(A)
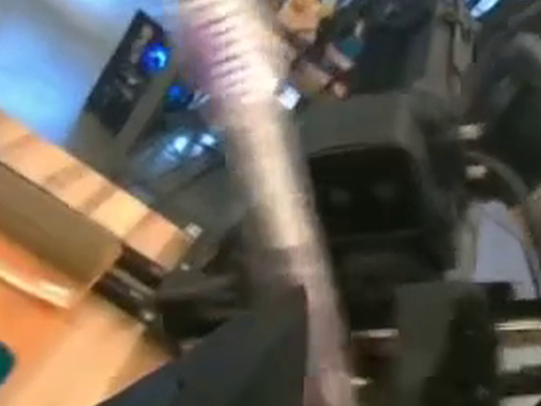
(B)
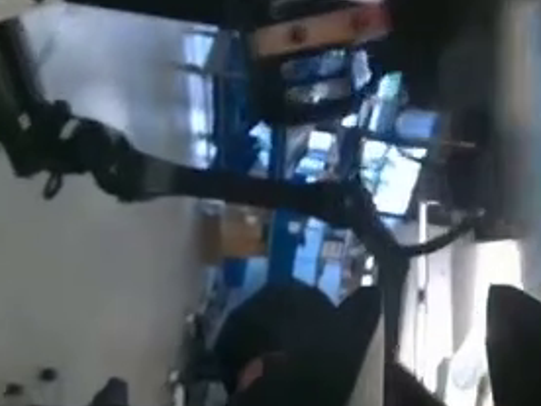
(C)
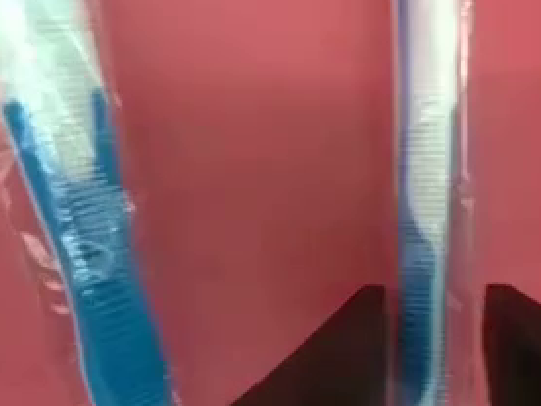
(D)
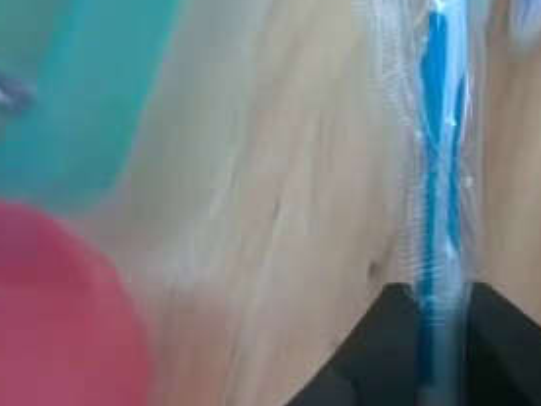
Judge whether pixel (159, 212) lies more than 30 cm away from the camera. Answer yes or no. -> No
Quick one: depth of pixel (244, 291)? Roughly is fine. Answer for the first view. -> ~26 cm
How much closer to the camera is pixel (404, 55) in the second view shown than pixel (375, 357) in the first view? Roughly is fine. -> 6 cm
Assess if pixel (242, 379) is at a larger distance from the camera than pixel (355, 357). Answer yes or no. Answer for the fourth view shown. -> Yes
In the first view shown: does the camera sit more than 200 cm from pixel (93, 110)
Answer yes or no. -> Yes
